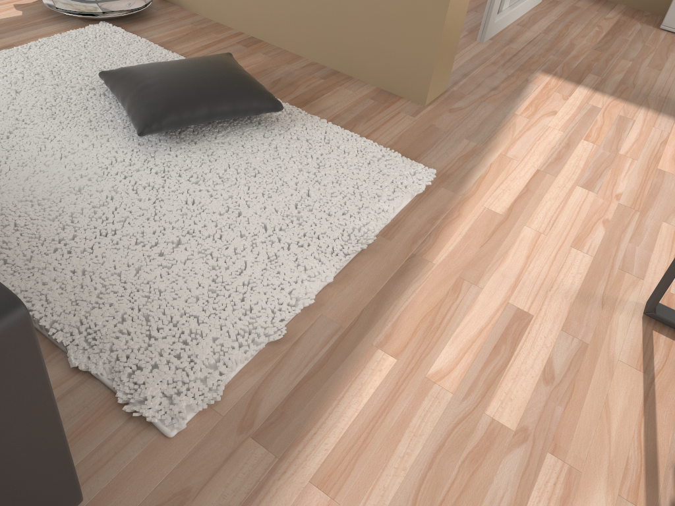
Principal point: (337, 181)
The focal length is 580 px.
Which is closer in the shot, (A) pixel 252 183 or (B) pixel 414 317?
(B) pixel 414 317

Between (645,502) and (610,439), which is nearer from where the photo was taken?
(645,502)

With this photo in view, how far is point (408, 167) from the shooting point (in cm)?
230

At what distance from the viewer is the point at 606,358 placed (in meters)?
1.69

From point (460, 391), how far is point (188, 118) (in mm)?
1363

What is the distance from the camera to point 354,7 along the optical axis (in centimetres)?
279

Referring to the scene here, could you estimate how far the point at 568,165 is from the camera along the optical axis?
254 centimetres

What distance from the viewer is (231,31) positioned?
10.7ft

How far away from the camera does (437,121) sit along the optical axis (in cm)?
271

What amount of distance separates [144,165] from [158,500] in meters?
1.19

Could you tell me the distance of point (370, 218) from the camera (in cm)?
203

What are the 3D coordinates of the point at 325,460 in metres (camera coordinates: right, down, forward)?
(-0.03, 0.65, 1.34)

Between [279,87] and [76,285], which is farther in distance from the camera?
[279,87]

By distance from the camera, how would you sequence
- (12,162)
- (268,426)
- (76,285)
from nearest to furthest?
(268,426) < (76,285) < (12,162)

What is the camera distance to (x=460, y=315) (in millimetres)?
1753

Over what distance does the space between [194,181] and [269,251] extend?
1.43 feet

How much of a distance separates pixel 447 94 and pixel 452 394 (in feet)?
5.77

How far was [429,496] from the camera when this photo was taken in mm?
1306

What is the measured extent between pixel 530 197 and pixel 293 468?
1.43 metres

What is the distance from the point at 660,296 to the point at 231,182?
57.3 inches

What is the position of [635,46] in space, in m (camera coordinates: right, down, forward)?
(1.99, -0.90, 3.87)

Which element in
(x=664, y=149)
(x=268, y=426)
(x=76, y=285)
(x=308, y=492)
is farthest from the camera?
(x=664, y=149)

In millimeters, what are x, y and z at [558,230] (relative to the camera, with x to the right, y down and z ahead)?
(821, 182, 2153)
